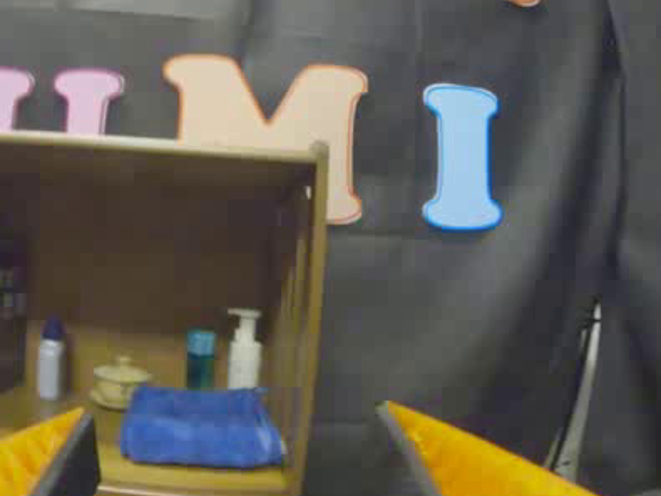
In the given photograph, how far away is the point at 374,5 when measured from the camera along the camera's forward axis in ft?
3.205

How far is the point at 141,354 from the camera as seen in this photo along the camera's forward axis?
0.809m

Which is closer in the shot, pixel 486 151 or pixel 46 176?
pixel 46 176

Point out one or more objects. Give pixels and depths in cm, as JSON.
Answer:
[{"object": "wooden hutch", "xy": [94, 149], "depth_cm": 50.9}, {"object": "little white bottle", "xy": [52, 361], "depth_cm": 68.7}, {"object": "small beige lidded jar", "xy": [121, 381], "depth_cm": 68.8}, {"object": "white pump bottle", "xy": [245, 349], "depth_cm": 75.5}, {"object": "folded blue towel", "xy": [201, 426], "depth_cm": 55.2}]

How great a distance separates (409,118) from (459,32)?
262mm

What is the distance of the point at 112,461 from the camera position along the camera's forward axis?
51.6 centimetres

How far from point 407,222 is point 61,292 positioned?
0.592 m

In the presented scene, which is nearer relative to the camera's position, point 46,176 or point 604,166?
point 46,176

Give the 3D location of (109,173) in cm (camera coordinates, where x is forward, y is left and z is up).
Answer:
(64.5, 27.7, 10.6)

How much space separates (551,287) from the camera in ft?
3.346

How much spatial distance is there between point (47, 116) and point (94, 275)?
0.327 metres

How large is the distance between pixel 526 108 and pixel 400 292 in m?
0.500

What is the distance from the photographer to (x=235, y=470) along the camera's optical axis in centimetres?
53.6

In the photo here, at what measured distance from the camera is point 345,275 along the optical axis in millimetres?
914

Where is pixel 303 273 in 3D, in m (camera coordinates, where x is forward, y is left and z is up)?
(0.584, 0.028, -0.032)

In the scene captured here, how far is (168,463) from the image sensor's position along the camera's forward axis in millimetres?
530

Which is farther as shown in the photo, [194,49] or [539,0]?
[539,0]

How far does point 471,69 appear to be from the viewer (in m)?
1.009
